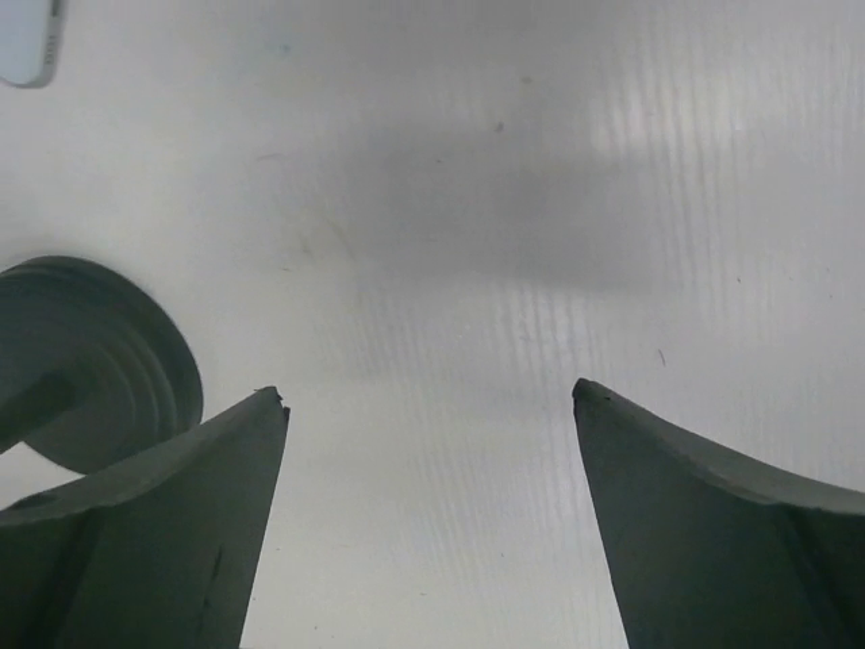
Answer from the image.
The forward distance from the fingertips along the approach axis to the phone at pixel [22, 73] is 12.1 cm.
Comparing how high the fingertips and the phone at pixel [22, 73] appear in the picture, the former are lower.
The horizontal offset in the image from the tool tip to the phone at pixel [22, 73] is 15.6 cm left.
